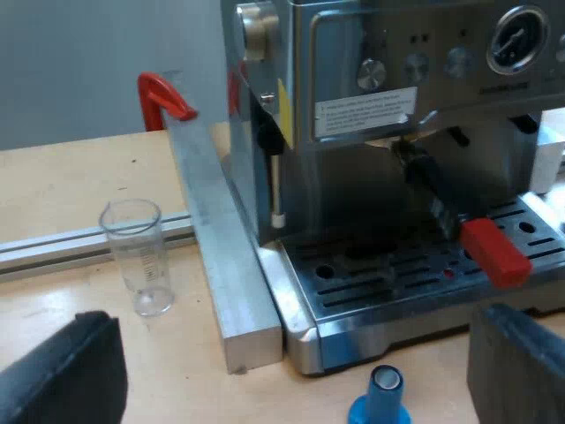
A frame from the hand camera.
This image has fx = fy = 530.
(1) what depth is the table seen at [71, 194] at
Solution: about 68.8 centimetres
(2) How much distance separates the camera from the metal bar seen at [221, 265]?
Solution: about 52.0 centimetres
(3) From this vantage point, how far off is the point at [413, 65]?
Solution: about 34.1 centimetres
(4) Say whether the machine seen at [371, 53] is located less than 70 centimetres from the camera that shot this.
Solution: yes
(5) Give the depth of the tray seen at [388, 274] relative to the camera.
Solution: about 50.2 centimetres
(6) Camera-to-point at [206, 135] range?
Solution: about 71.1 centimetres
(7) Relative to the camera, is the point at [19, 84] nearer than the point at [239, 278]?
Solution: no
